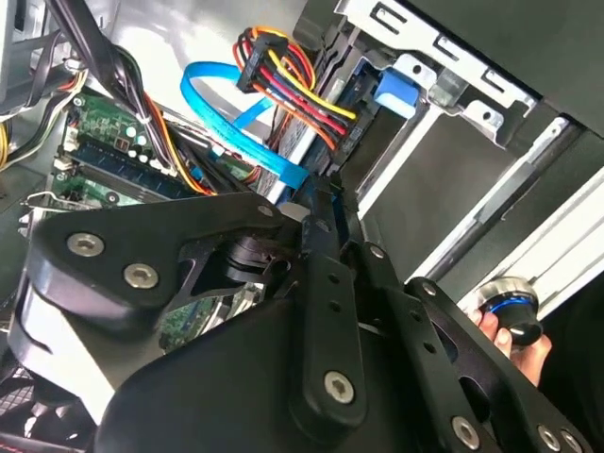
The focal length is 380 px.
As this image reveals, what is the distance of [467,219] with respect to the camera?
0.549 feet

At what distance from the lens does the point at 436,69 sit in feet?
0.470

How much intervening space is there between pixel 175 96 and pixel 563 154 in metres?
0.267

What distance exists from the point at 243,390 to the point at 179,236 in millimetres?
37

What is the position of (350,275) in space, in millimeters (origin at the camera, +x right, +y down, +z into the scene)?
(13, 13, 96)

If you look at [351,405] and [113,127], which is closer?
[351,405]

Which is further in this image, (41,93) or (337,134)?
(41,93)

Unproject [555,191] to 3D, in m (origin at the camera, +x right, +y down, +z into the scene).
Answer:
(0.104, -0.014, 0.151)

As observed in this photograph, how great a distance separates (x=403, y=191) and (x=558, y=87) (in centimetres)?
15.1

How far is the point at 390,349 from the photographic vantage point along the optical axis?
0.087 meters

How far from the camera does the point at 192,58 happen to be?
28.5 cm

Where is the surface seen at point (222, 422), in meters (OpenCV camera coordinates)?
(-0.012, 0.030, 0.056)

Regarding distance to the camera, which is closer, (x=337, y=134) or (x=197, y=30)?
(x=337, y=134)

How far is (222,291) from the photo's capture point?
4.22 inches

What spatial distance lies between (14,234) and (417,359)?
0.352 m

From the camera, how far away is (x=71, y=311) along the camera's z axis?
0.213 ft

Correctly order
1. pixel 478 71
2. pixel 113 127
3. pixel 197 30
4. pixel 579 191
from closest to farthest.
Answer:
1. pixel 478 71
2. pixel 579 191
3. pixel 197 30
4. pixel 113 127

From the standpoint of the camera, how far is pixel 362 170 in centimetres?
17.0

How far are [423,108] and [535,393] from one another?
0.112 m

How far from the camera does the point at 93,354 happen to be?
2.45 inches

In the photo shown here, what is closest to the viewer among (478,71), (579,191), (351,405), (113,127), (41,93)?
(351,405)

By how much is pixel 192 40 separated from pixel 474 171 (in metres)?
0.219

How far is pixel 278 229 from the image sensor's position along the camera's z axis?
0.111m
